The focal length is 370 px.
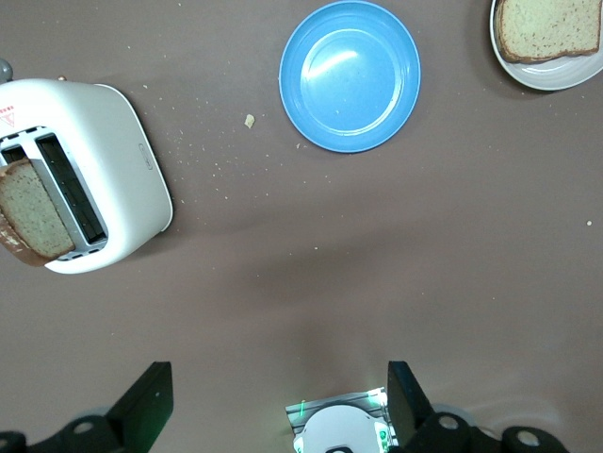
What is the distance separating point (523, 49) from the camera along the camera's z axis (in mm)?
503

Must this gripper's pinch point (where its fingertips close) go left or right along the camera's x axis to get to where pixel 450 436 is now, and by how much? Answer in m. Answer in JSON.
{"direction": "right", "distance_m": 0.050}

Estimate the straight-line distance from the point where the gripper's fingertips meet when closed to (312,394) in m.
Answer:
0.60

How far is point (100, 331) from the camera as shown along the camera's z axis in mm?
655

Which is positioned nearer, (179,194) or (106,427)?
(106,427)

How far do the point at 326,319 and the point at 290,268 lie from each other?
0.12 meters

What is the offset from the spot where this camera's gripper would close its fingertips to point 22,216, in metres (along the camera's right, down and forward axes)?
(-0.278, -0.076, 0.205)

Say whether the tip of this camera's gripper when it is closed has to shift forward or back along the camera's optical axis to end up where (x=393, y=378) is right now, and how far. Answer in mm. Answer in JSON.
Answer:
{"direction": "back", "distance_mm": 26}

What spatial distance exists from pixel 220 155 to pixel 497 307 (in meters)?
0.54

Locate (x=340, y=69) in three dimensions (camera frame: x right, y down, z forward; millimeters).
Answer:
(51, -230, 521)

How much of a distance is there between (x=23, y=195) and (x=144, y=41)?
276 mm

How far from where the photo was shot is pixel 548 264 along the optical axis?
2.047 ft

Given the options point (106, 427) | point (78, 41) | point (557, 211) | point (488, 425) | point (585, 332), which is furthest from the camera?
point (488, 425)

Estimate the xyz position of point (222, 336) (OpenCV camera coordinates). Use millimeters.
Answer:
(-148, 192, 660)

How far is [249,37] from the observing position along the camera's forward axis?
515mm

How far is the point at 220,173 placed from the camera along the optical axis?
1.874 feet

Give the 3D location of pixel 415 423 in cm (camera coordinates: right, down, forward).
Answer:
(3.4, 6.0, 11.3)

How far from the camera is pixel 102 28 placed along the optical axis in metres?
0.51

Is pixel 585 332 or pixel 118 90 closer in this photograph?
pixel 118 90

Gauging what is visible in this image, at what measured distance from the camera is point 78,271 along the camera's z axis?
1.443ft

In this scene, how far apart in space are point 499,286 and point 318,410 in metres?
0.41

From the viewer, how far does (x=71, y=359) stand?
26.45 inches

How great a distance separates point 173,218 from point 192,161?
0.10m

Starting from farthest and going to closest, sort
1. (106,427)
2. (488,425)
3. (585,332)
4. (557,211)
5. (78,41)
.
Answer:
1. (488,425)
2. (585,332)
3. (557,211)
4. (78,41)
5. (106,427)

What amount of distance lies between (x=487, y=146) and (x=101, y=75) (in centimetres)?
59.0

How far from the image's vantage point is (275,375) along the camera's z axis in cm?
68.7

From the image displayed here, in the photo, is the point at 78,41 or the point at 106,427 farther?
the point at 78,41
